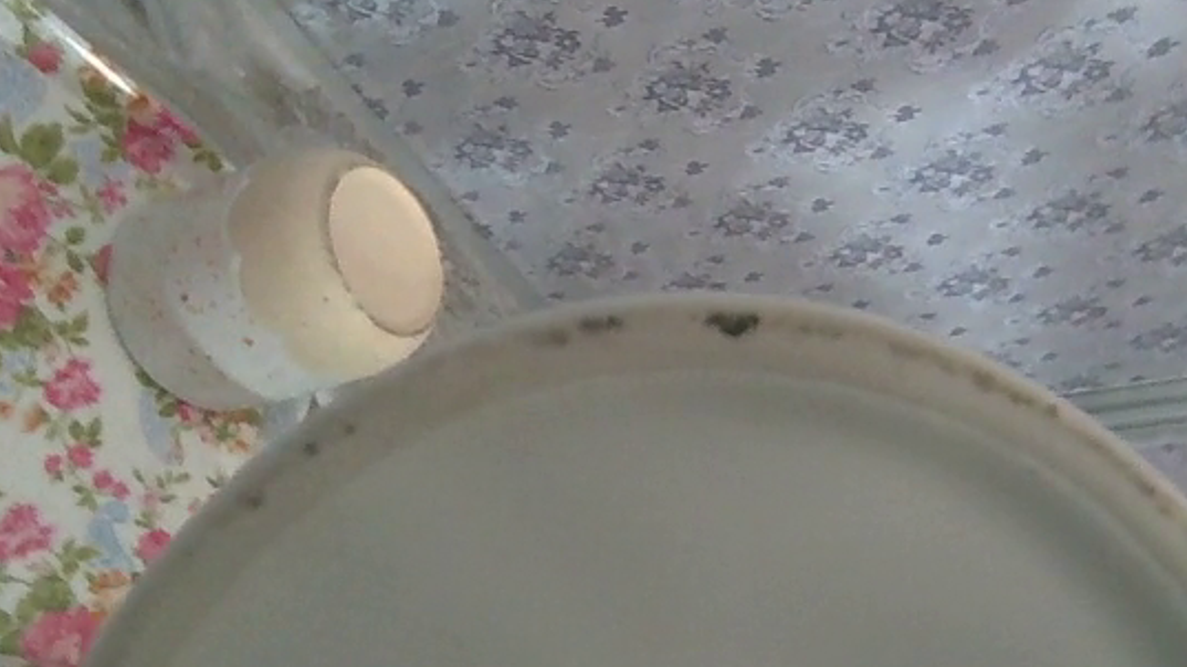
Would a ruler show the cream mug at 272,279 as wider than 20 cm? No.
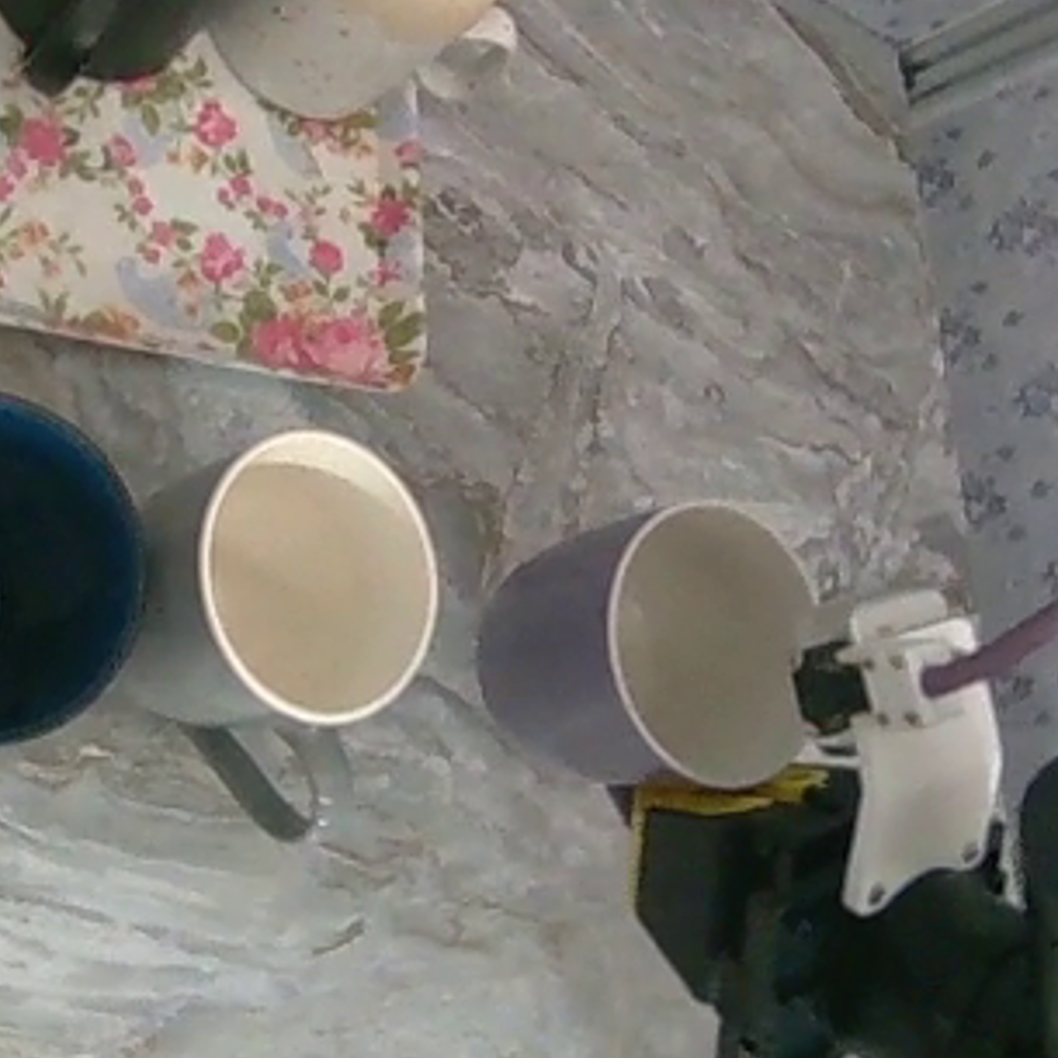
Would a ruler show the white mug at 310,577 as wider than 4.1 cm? Yes.
